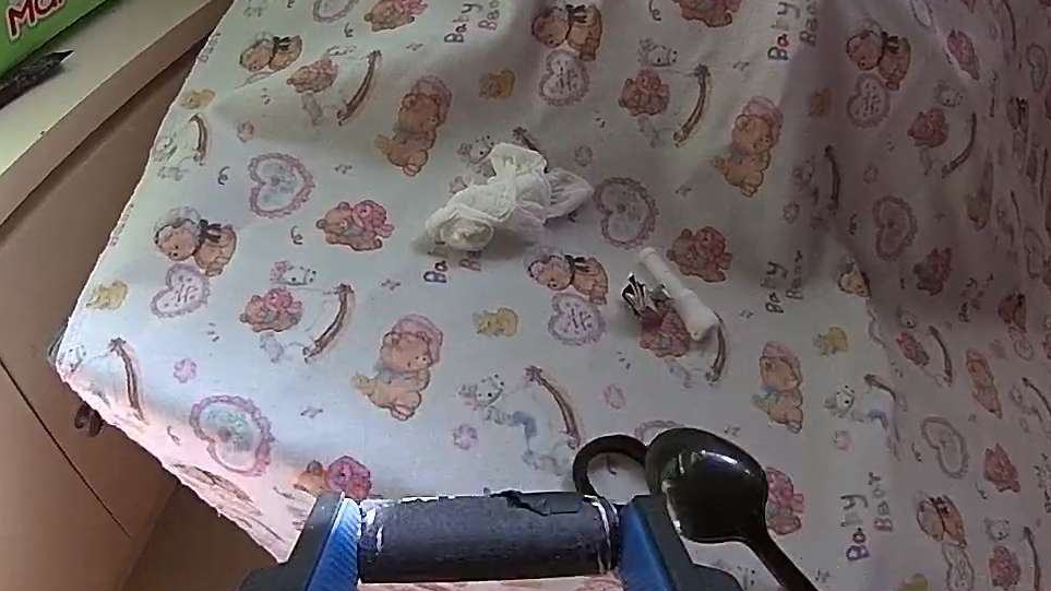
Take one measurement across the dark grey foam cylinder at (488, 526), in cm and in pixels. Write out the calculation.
Physical size ≈ 1.7 cm
Opposite edges: (487, 495), (491, 581)
Apparent size = sqrt((491 - 487)^2 + (581 - 495)^2) = 86 px
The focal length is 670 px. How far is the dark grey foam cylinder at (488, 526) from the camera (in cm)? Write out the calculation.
Distance from the camera = focal length * physical size / apparent size = 670 * 1.7 / 86 = 13.2 cm
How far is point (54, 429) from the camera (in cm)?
37.4
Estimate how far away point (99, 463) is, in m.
0.445
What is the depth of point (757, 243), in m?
0.320
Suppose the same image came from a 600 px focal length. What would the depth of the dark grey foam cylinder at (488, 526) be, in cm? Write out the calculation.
Distance from the camera = focal length * physical size / apparent size = 600 * 1.7 / 86 = 11.9 cm
